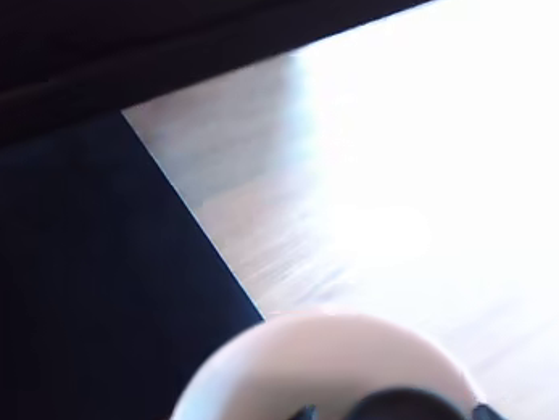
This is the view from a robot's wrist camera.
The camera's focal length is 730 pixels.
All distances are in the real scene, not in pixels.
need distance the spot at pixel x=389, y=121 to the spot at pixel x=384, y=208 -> I'd say 0.061 meters.
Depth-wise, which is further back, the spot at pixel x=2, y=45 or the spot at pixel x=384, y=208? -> The spot at pixel x=384, y=208, it's more distant.
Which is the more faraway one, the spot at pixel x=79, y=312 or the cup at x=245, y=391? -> Probably the spot at pixel x=79, y=312.
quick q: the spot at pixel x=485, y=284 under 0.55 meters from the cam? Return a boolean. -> true
